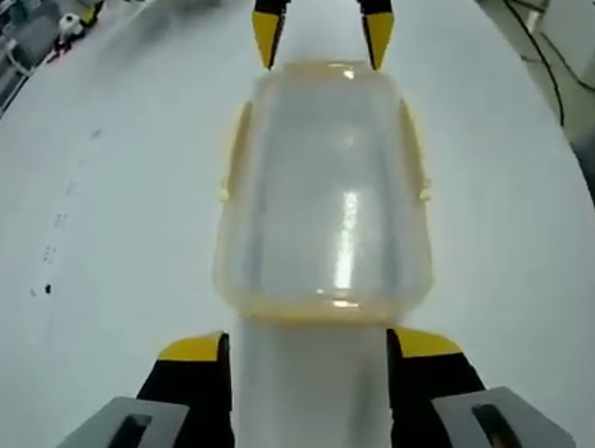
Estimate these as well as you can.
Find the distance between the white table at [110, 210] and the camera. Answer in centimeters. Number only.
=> 25
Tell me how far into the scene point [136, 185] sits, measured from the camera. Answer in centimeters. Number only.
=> 26
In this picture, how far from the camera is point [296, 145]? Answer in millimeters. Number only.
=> 257
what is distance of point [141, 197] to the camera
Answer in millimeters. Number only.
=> 253
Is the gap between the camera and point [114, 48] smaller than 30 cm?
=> No.
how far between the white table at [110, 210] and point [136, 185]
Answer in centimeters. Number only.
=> 4
